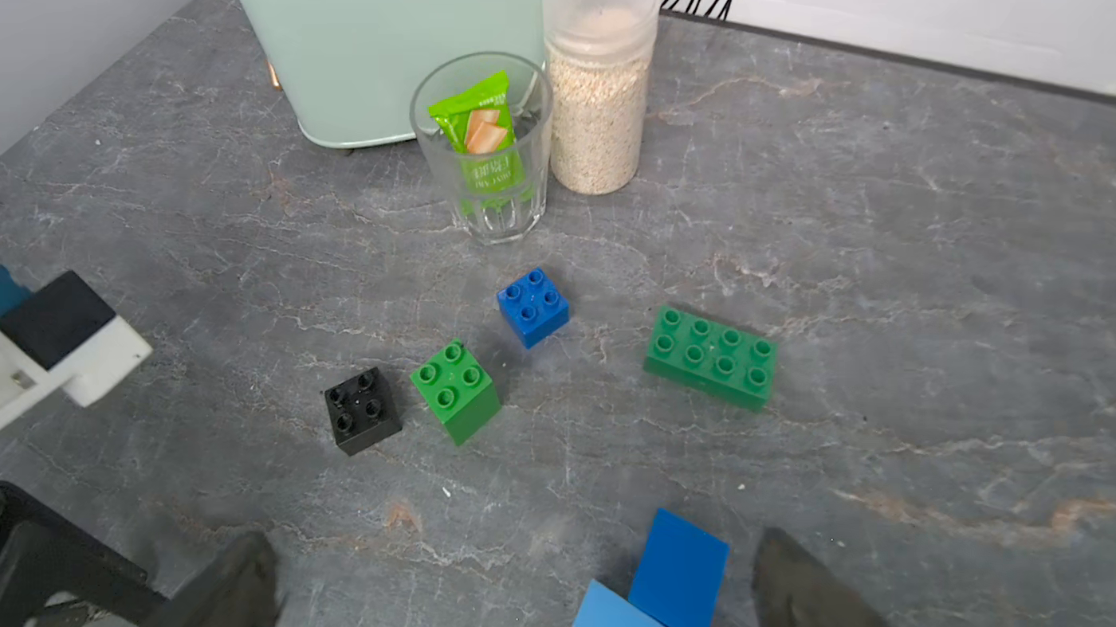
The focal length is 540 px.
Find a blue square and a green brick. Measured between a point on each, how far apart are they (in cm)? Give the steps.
Blue square: at (533, 306), depth ≈ 30.9 cm
Green brick: at (709, 356), depth ≈ 28.8 cm
Difference across the image ≈ 9.7 cm
Depth difference = 30.9 - 28.8 = 2.1 cm
Straight-line distance = √(difference across the image² + depth difference²) = √(9.7² + 2.1²) = 9.9 cm
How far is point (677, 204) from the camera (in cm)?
36.9
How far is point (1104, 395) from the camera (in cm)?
27.7
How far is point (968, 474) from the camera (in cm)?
26.3
